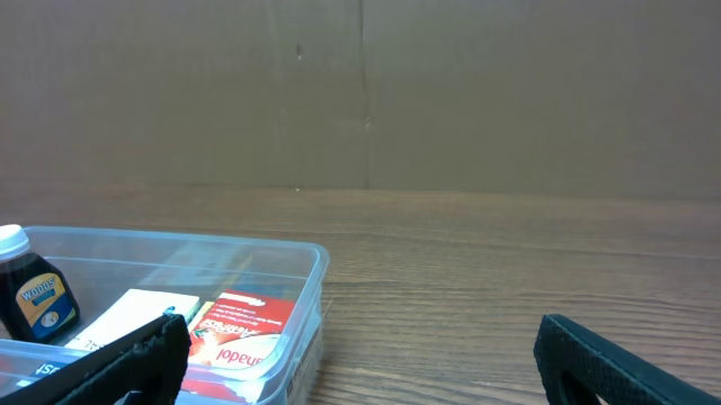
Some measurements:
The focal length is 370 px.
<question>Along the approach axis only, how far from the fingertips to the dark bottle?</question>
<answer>0.187m</answer>
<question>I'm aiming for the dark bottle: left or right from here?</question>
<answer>left</answer>
